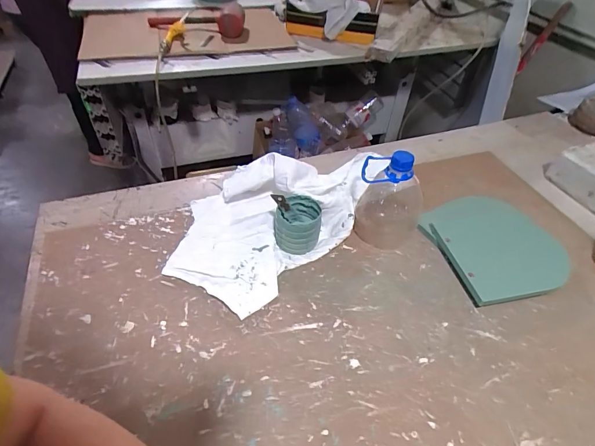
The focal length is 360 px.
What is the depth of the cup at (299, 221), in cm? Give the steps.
Endpoints: (296, 194), (296, 255)
Actual size ≈ 8.9 cm
Apparent size = 255 − 194 = 61 px
Depth = focal length × actual size ÷ apparent size = 360 × 8.9 ÷ 61 = 52.5 cm
